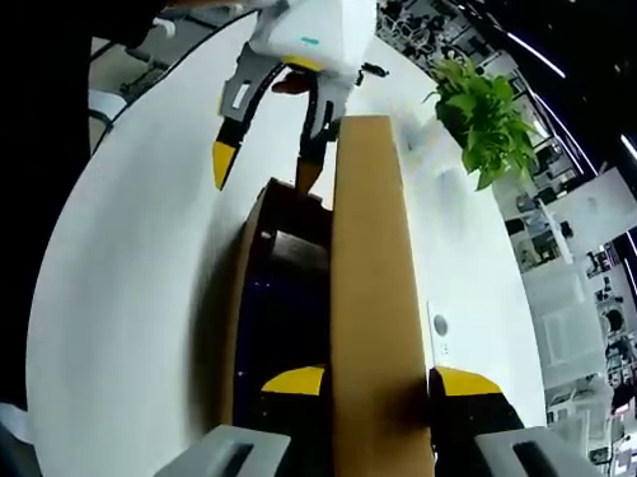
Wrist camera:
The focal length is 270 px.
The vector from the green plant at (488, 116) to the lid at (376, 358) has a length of 60.6 cm.
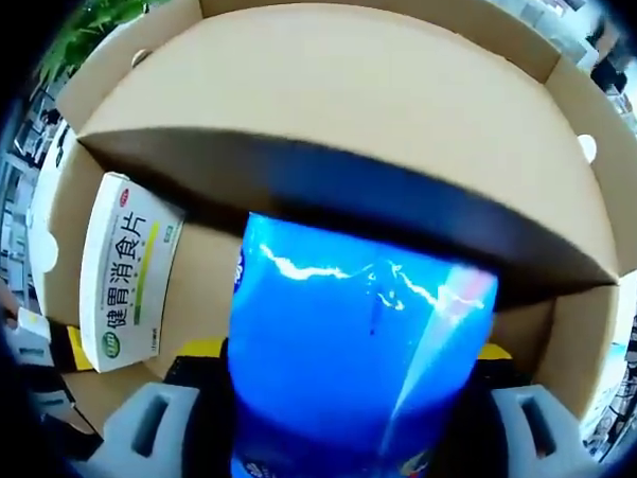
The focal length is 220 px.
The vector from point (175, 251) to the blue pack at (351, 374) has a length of 13.7 cm.
